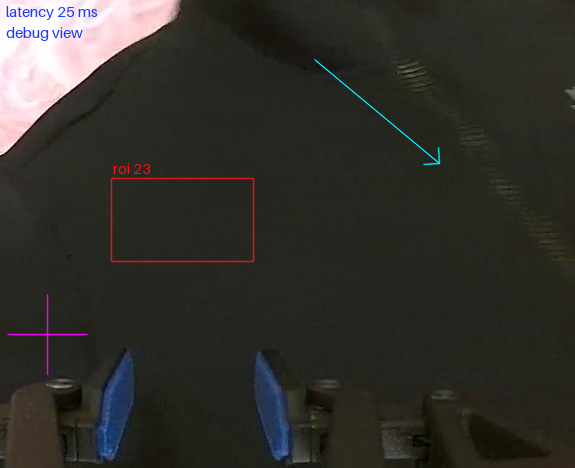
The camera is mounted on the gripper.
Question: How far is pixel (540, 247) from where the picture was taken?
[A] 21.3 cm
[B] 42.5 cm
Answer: A

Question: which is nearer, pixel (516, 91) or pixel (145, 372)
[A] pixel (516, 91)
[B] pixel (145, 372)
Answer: B

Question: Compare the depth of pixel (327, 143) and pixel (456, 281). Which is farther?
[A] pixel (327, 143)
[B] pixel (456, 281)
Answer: A

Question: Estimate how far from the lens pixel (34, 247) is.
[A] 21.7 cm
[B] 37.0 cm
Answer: A

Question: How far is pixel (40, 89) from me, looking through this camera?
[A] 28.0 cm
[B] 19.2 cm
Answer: A

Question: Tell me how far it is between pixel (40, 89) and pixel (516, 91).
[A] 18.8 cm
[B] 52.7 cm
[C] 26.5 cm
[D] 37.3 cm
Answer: C

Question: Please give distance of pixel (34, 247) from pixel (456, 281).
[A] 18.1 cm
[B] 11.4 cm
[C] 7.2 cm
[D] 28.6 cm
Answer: A

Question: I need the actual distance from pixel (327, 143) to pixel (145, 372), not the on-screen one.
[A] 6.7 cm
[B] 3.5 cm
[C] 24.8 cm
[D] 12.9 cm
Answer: D

